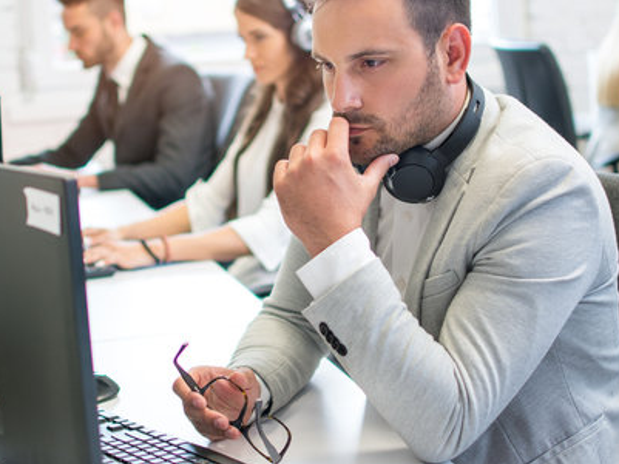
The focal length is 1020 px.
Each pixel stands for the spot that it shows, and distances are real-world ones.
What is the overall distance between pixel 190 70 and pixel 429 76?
7.44 ft

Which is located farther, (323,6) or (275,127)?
(275,127)

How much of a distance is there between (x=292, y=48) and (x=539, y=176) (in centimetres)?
128

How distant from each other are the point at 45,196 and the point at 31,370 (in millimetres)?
165

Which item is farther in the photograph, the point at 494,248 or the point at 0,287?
the point at 494,248

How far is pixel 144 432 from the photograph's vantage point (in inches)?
45.5

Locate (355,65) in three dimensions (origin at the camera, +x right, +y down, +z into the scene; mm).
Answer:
(55, -197, 1213)

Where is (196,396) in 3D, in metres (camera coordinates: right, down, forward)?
(-0.13, 0.19, 1.15)

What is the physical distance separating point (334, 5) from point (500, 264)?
0.36m

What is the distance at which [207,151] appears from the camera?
11.1 ft

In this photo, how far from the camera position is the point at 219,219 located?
260 centimetres

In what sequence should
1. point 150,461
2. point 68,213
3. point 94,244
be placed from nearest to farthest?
point 68,213
point 150,461
point 94,244

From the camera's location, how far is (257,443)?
46.0 inches

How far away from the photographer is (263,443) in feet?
3.82

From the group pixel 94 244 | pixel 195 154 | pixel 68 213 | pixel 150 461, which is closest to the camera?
pixel 68 213

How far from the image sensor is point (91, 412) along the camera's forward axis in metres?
0.80

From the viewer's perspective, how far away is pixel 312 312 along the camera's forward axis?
1.10 metres

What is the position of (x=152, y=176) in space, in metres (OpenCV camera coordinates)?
(-0.49, -0.17, 3.18)

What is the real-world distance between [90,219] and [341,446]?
1.62 metres

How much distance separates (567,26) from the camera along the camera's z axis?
5108mm

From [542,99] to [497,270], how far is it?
2.61m

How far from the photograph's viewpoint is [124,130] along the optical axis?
3486mm

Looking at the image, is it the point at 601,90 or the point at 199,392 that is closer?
the point at 199,392
